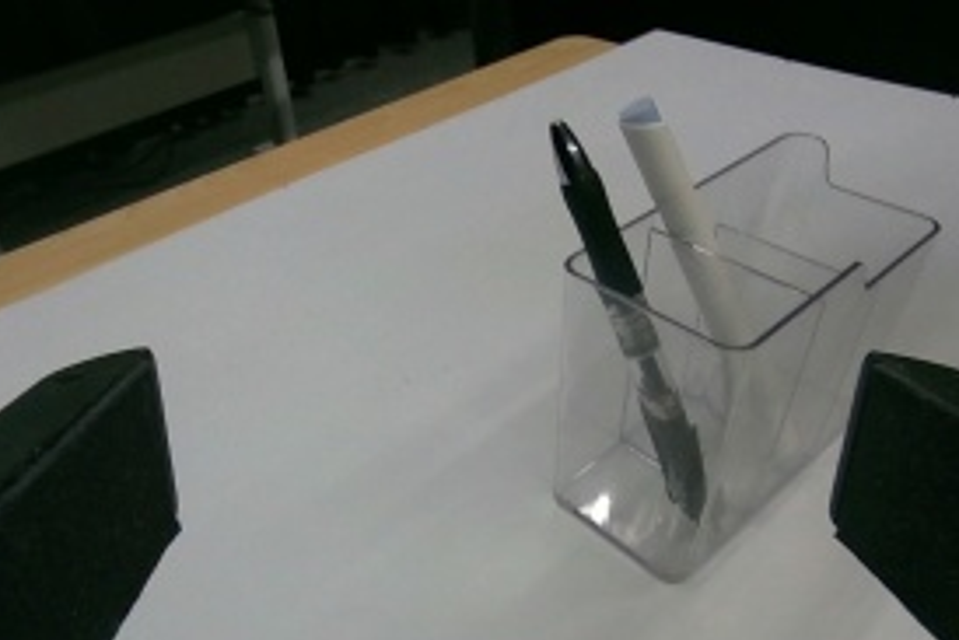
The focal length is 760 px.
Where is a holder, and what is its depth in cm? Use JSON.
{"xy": [764, 393], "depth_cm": 21.2}
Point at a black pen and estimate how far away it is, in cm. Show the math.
Position in the image: (673, 431)
Opposite edges: (563, 124), (699, 514)
Apparent size = sqrt((699 - 563)**2 + (514 - 124)**2) = 413 px
True size ~ 12.0 cm
Depth = focal length * true size / apparent size = 760 * 12.0 / 413 = 22.1 cm
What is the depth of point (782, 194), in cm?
28.6
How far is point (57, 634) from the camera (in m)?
0.068
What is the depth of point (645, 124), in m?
0.221
